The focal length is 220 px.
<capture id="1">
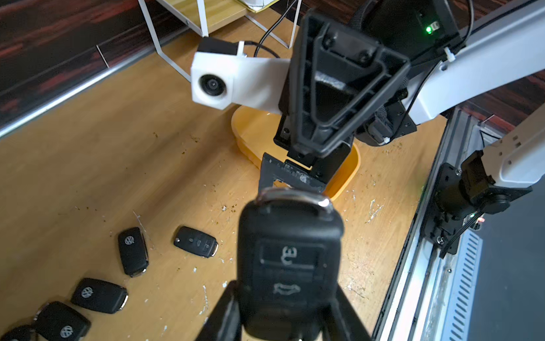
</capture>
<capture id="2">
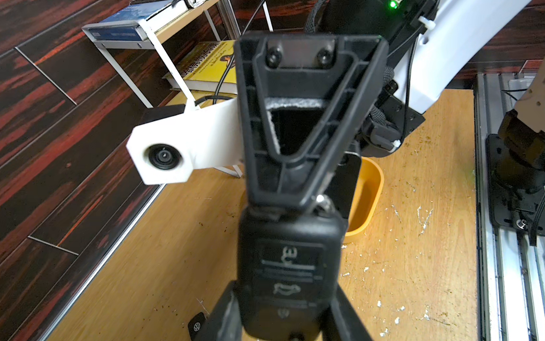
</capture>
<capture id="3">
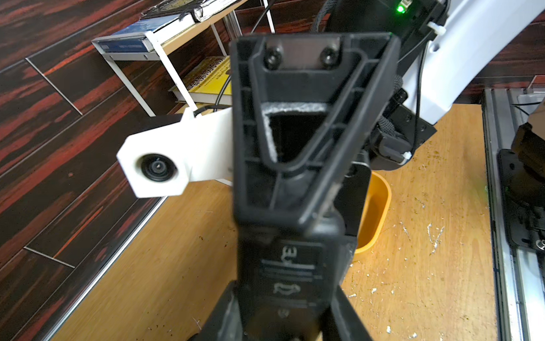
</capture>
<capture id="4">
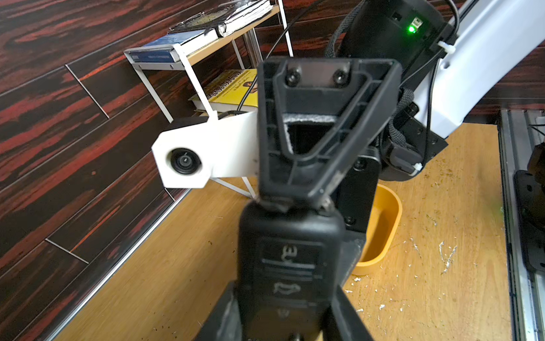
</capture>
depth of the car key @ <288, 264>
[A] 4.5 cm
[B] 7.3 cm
[B]
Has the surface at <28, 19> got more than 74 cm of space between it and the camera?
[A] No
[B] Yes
[A]
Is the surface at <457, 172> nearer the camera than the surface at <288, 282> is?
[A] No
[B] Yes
[A]
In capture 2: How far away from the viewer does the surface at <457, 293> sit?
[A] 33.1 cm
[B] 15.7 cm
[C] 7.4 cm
[A]
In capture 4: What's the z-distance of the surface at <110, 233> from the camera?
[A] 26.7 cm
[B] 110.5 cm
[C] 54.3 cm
[C]
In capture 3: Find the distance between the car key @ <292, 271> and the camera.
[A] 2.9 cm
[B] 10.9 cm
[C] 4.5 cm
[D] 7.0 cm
[D]
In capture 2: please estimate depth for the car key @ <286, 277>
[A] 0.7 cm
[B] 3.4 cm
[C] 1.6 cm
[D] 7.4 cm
[D]
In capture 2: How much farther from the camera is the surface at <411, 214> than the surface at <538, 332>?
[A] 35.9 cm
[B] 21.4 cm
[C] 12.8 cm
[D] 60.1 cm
[C]
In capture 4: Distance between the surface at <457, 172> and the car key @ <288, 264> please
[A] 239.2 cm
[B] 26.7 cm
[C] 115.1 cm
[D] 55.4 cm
[D]
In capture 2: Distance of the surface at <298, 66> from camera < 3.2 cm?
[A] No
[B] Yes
[A]
